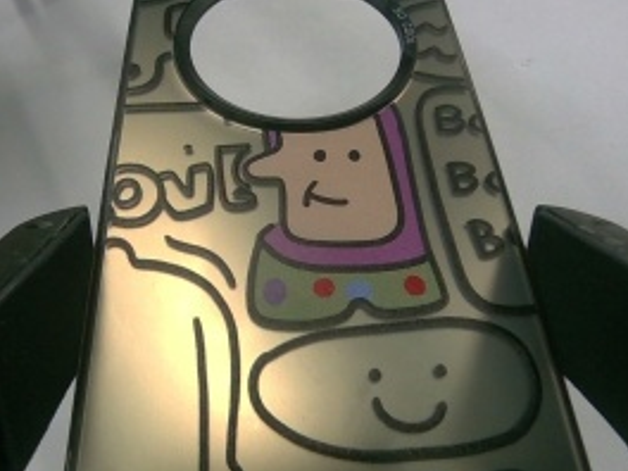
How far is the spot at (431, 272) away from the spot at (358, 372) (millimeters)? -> roughly 20 millimeters
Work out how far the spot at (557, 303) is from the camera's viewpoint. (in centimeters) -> Maybe 8.8 centimeters.
